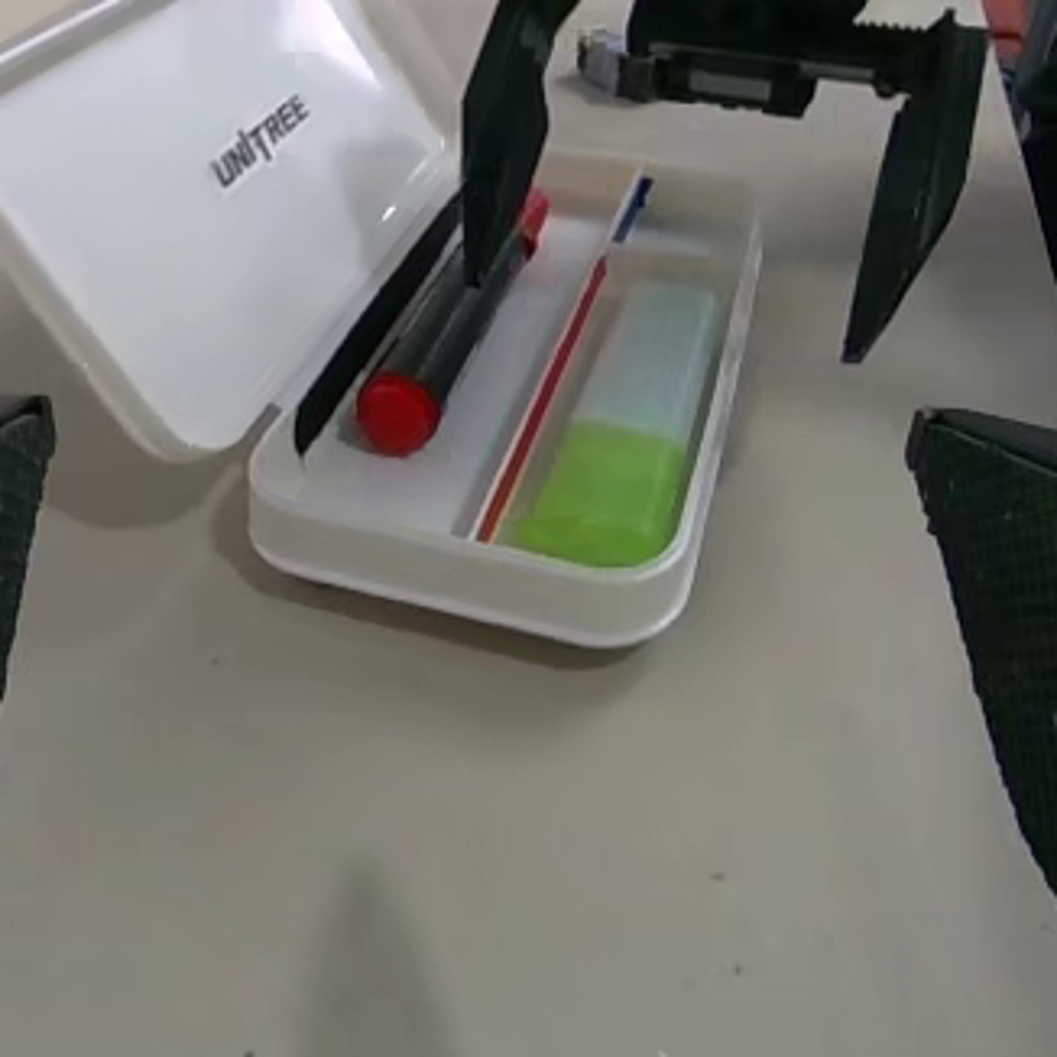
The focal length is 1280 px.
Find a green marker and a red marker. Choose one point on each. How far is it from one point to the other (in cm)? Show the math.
Green marker: at (611, 494), depth ~ 25.8 cm
Red marker: at (403, 403), depth ~ 28.0 cm
Difference in the image plane ~ 4.5 cm
Depth difference = 28.0 - 25.8 = 2.2 cm
Straight-line distance = sqrt(difference in the image plane**2 + depth difference**2) = sqrt(4.5**2 + 2.2**2) = 5.0 cm
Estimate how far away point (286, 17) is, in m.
0.33
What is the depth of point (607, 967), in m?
0.19
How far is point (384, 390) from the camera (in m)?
0.28
